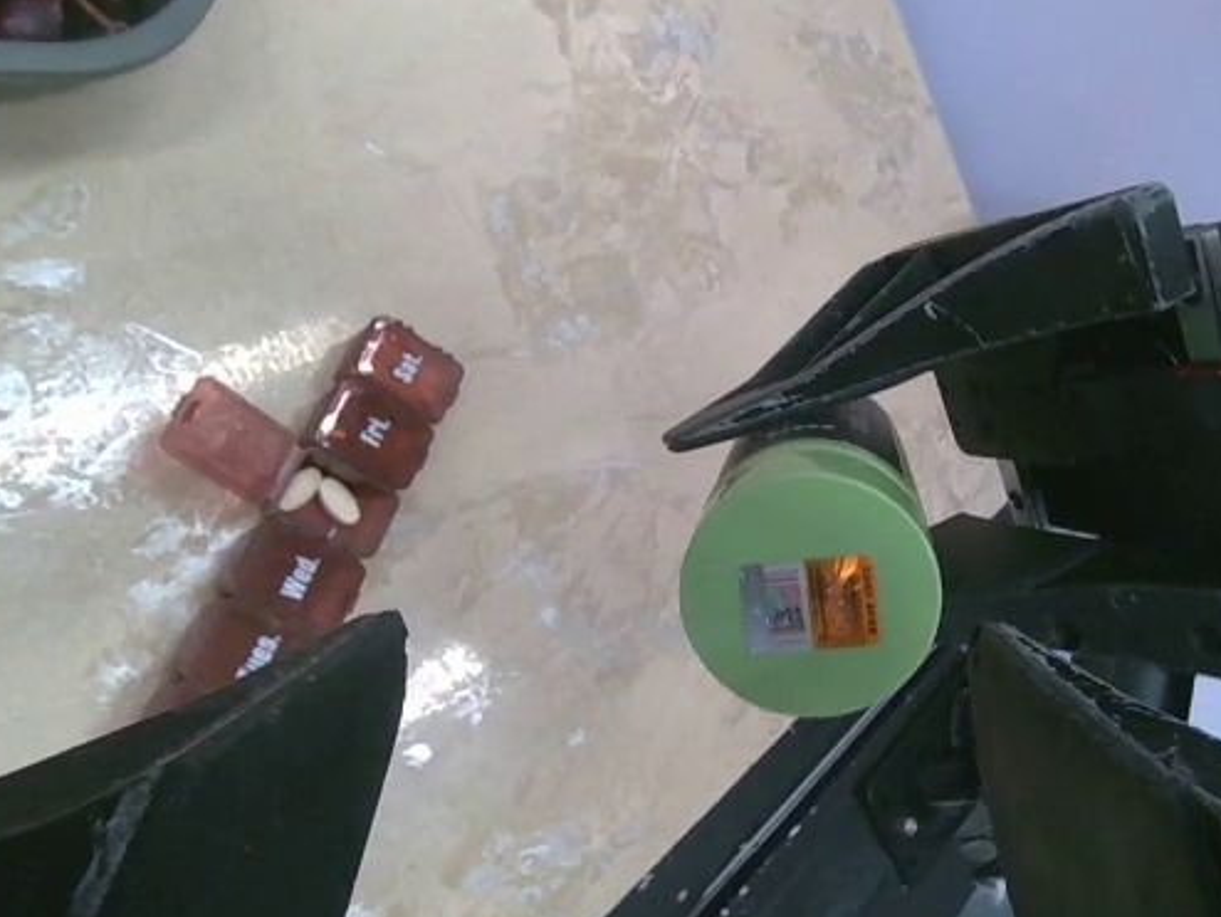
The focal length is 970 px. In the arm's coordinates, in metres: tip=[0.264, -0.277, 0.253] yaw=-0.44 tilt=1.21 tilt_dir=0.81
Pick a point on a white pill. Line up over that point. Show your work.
White pill: at (337, 500)
Going straight down, the gripper lands at: (239, 682)
Offset right in the picture: about 0.022 m
Offset up in the picture: about 0.064 m
Picture right, in the arm's axes = (cos(yaw), sin(yaw)) = (cos(-0.44), sin(-0.44)) = (0.905, -0.426)
Picture up, in the arm's axes = (-sin(yaw), cos(yaw)) = (0.426, 0.905)
Move = offset right * picture right + offset up * picture up = 0.022 * (0.905, -0.426) + 0.064 * (0.426, 0.905) = (0.047, 0.049) m
Goal = tip + move = (0.264, -0.277) + (0.047, 0.049) = (0.311, -0.228) m
Distance to move = sqrt(0.047^2 + 0.049^2) = 0.068 m
Lined up to begin with (within 0.02 m)? 0.068 >= 0.02, so no
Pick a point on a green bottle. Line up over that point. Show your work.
Green bottle: at (809, 569)
Going straight down, the gripper lands at: (239, 682)
Offset right in the picture: about 0.035 m
Offset up in the picture: about 0.015 m
Picture right, in the arm's axes = (cos(yaw), sin(yaw)) = (cos(-0.44), sin(-0.44)) = (0.905, -0.426)
Picture up, in the arm's axes = (-sin(yaw), cos(yaw)) = (0.426, 0.905)
Move = offset right * picture right + offset up * picture up = 0.035 * (0.905, -0.426) + 0.015 * (0.426, 0.905) = (0.038, -0.001) m
Goal = tip + move = (0.264, -0.277) + (0.038, -0.001) = (0.302, -0.278) m
Distance to move = sqrt(0.038^2 + (-0.001)^2) = 0.038 m
Lined up to begin with (within 0.02 m)? 0.038 >= 0.02, so no
